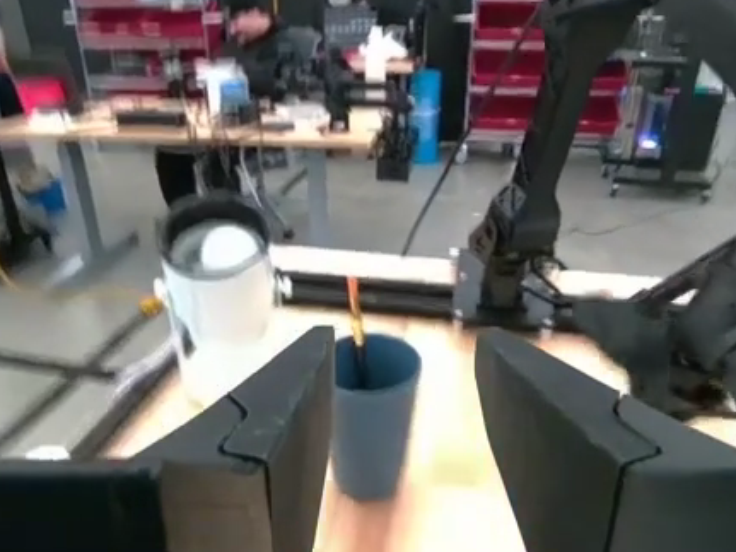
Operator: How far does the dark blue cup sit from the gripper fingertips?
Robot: 11.8 inches
